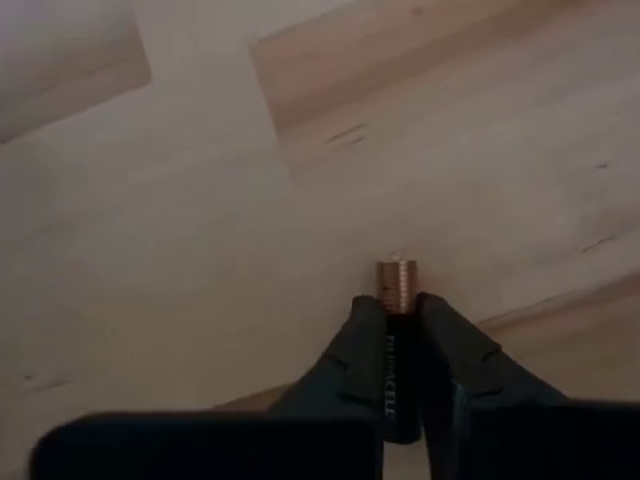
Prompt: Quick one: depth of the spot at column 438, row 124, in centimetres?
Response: 10.5cm

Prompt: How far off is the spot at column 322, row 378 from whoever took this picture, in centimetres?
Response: 6.6cm

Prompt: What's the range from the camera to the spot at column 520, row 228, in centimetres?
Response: 10.0cm

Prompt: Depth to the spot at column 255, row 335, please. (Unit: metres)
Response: 0.108m

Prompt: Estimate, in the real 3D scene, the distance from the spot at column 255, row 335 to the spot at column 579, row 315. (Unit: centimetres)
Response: 7.7cm

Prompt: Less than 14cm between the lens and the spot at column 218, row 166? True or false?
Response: True

